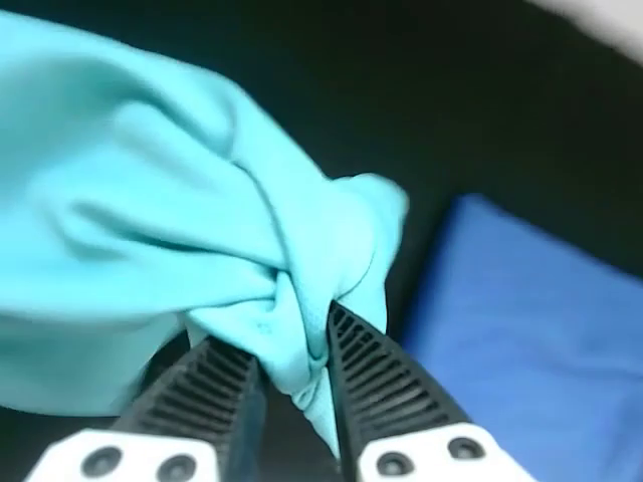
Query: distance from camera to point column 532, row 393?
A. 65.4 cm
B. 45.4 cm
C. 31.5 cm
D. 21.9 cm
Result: C. 31.5 cm
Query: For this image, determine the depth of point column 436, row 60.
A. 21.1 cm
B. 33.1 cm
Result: B. 33.1 cm
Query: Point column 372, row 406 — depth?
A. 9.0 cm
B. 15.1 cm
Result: A. 9.0 cm
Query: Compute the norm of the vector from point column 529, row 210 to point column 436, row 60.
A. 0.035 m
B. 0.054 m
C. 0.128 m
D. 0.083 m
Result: C. 0.128 m
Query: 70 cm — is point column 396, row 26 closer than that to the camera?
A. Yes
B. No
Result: A. Yes
